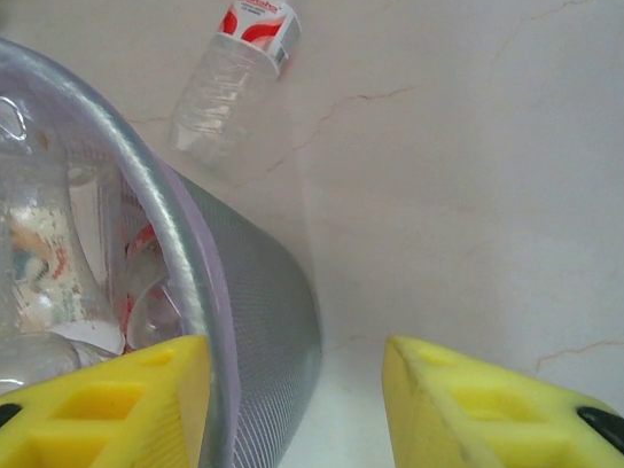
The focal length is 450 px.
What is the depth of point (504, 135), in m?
0.374
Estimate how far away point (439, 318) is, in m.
0.356
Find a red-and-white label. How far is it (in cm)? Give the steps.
Position in the image: (260, 20)
Edges: (233, 2), (294, 47)
Span in pixels = sqrt((294 - 233)**2 + (47 - 2)**2) = 76 px
Actual span ~ 6.5 cm
Depth = focal length * actual span / span in pixels = 450 * 6.5 / 76 = 38.5 cm
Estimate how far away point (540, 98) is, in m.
0.374
